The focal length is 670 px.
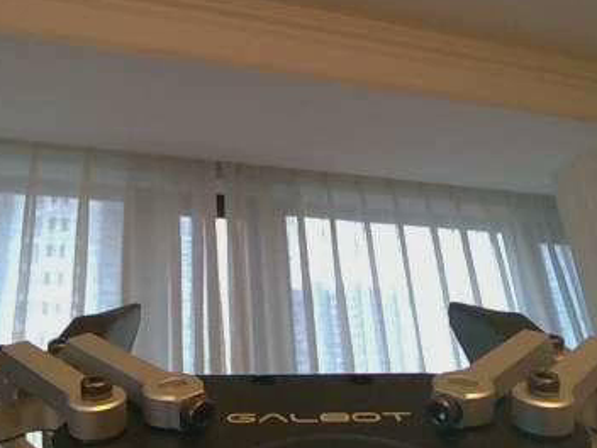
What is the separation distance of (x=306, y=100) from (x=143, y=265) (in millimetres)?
905

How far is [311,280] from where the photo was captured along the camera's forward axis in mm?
2783

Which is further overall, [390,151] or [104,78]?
[390,151]

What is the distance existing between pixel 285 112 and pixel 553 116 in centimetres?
93.9

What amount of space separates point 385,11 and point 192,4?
616 mm

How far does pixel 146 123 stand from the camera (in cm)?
220.3

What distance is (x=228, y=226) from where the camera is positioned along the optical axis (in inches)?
107.44

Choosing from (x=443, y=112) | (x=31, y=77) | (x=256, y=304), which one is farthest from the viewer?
(x=256, y=304)

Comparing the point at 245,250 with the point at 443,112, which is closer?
the point at 443,112

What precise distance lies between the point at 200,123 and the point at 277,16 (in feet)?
1.517

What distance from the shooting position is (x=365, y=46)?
6.879ft

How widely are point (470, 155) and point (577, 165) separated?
0.429 meters

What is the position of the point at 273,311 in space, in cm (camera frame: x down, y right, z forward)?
(34.0, -10.2, 268.3)

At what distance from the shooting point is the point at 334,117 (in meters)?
2.264

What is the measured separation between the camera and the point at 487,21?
217.1 cm

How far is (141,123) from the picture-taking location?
2201mm

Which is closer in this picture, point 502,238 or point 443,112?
point 443,112

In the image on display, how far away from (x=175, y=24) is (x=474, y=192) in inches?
73.55

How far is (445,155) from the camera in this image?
8.542ft

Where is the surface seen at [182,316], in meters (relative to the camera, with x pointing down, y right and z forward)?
(0.340, -0.437, 2.510)

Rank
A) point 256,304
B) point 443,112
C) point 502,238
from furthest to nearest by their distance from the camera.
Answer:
1. point 502,238
2. point 256,304
3. point 443,112

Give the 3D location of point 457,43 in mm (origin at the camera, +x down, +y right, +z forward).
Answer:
(-608, 529, 2224)

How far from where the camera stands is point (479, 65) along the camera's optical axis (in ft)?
7.394
